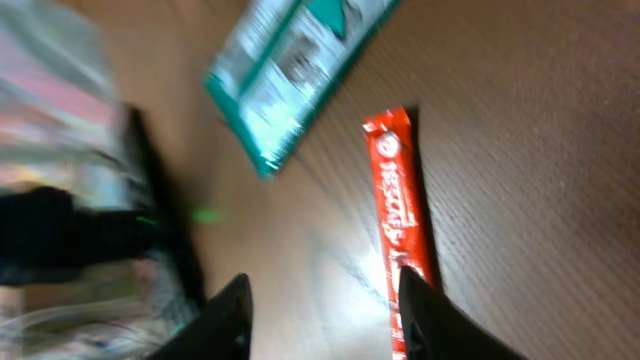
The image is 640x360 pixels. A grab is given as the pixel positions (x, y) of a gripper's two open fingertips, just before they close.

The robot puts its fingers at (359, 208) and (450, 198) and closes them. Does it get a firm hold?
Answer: Yes

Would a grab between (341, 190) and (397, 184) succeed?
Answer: No

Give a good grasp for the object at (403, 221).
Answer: [[357, 228], [454, 170]]

